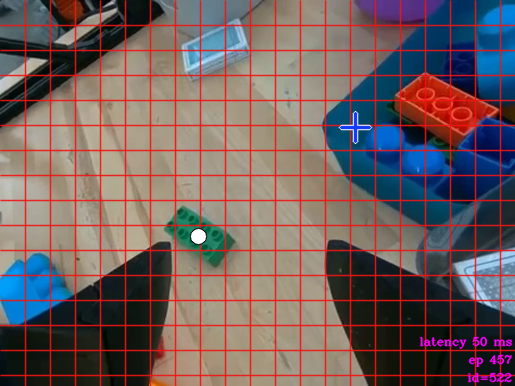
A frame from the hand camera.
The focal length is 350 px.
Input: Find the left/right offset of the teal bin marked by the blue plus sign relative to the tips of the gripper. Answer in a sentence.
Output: For the fingers to line up with the teal bin marked by the blue plus sign, the hand should shift 111 mm right.
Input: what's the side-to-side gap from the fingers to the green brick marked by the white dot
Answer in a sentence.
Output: For the fingers to line up with the green brick marked by the white dot, the hand should shift 25 mm left.
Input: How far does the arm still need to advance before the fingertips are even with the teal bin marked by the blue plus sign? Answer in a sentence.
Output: Along the gripper's pointing direction, the teal bin marked by the blue plus sign lies ahead of the fingertips by 203 mm.
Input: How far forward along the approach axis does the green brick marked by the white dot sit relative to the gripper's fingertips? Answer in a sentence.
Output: Ignoring sideways offset, the green brick marked by the white dot is ahead of the fingertips along the gripper's pointing direction by 194 mm.
